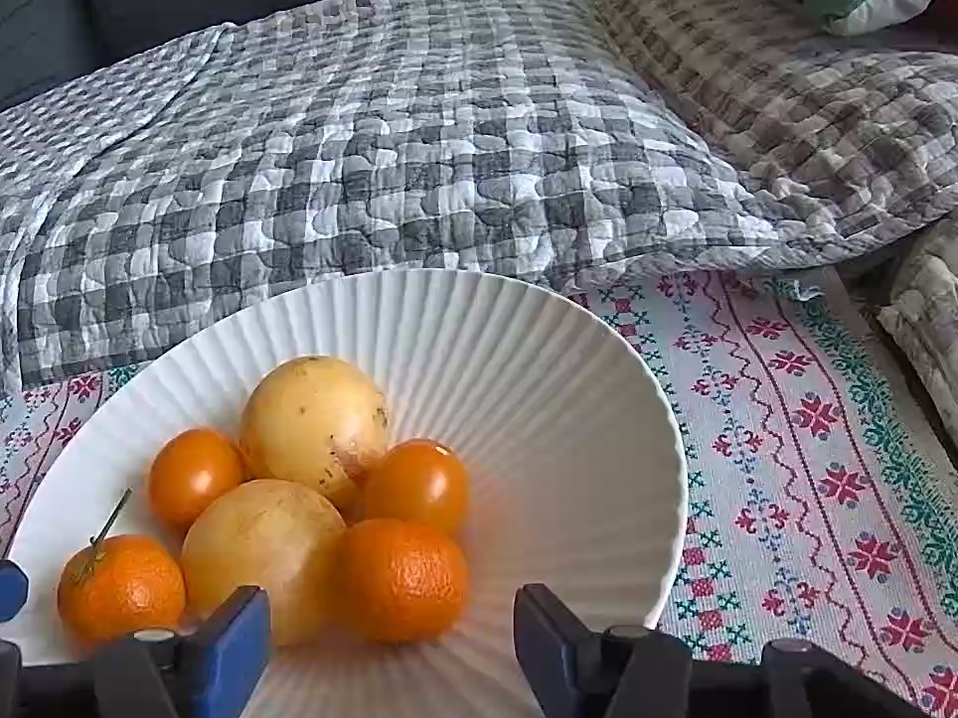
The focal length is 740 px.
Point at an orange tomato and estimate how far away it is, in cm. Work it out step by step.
Location: (195, 470)
Edges: (151, 507), (230, 440)
Size in the image = sqrt((230 - 151)**2 + (507 - 440)**2) = 104 px
Physical size ~ 3.4 cm
Depth = focal length * physical size / size in the image = 740 * 3.4 / 104 = 24.2 cm
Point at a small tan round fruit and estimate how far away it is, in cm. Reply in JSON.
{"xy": [272, 533], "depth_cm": 20.0}
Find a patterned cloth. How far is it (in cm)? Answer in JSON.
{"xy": [835, 528], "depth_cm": 19.7}
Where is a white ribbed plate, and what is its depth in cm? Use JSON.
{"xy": [558, 421], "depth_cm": 22.1}
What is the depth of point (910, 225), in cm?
22.4
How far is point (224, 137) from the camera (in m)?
0.391
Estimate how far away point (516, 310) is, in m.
0.249
